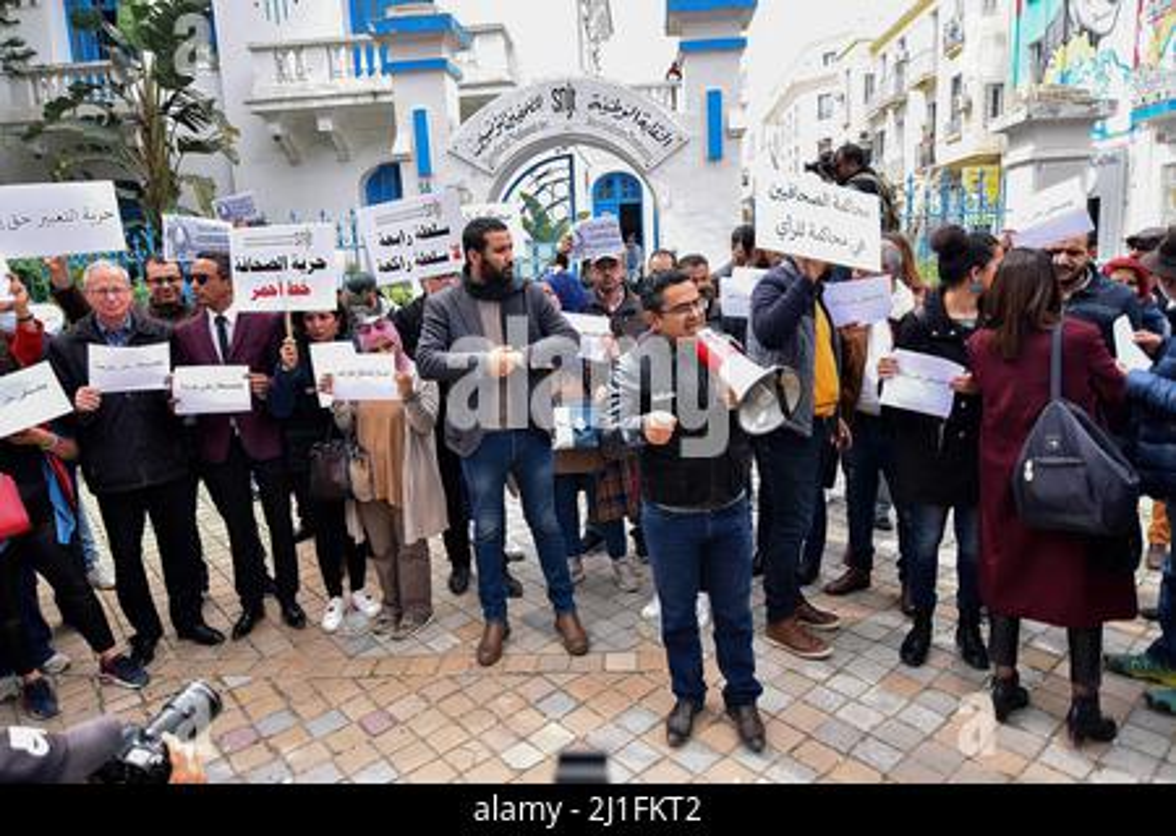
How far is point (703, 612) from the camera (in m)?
4.641
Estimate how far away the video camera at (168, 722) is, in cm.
202.5
